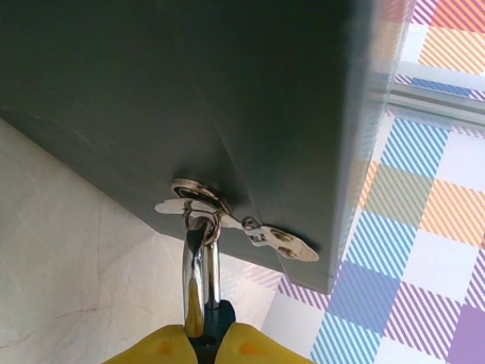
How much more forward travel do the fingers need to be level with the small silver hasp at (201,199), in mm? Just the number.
15
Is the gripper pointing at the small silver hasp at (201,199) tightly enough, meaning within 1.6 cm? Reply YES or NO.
NO
